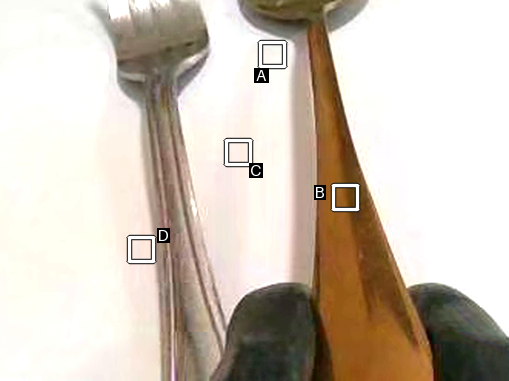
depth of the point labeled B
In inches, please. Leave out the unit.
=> 3.9
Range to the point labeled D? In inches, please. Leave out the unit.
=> 4.8
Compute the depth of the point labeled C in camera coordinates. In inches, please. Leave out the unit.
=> 5.2
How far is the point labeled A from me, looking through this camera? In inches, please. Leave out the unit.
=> 5.8
